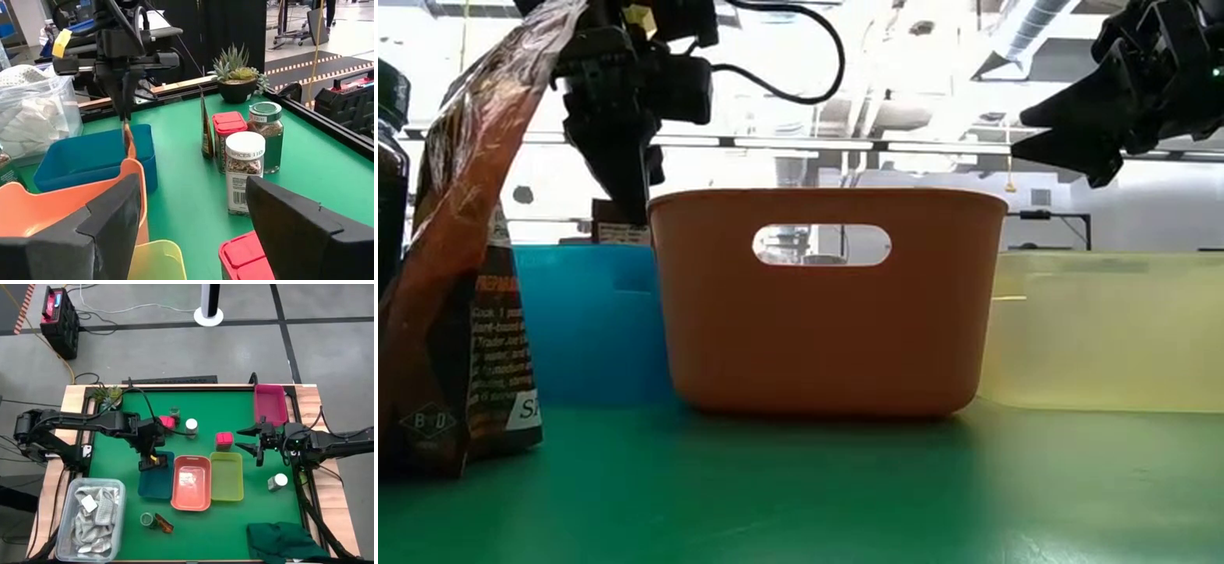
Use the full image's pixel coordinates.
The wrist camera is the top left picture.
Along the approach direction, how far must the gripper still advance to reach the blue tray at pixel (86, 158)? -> 348 millimeters
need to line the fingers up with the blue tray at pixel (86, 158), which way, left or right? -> left
